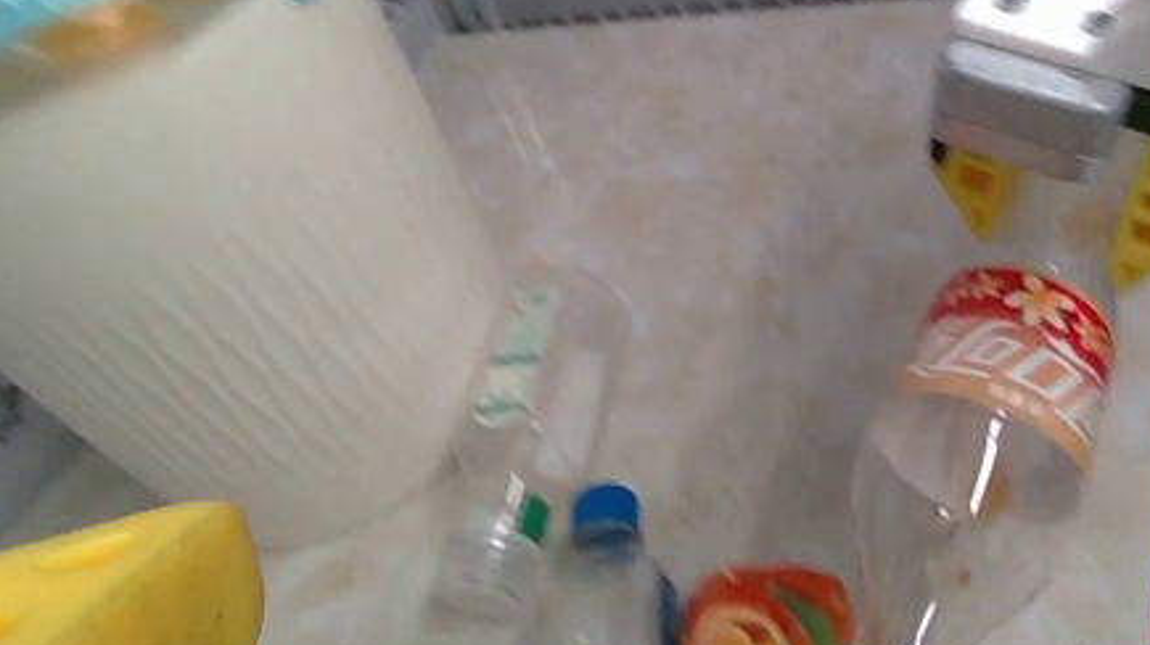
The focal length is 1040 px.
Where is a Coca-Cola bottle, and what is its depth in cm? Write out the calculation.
Pixel: (976, 450)
Edge pixels: (870, 426), (1074, 512)
Size in pixels = sqrt((1074 - 870)^2 + (512 - 426)^2) = 221 px
Real size: about 5.3 cm
Distance from the camera = focal length * real size / size in pixels = 1040 * 5.3 / 221 = 24.9 cm
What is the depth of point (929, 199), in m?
0.585
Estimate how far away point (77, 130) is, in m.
0.365
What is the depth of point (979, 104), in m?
0.232
